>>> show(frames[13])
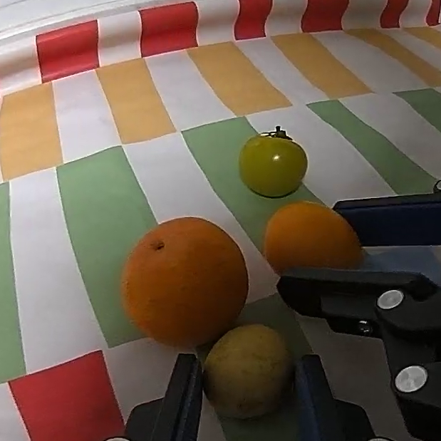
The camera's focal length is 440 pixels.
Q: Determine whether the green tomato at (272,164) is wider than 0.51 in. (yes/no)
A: Yes.
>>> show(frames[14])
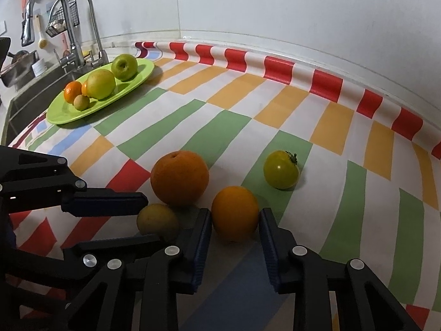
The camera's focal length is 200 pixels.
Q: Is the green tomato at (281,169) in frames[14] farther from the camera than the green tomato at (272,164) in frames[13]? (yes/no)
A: No.
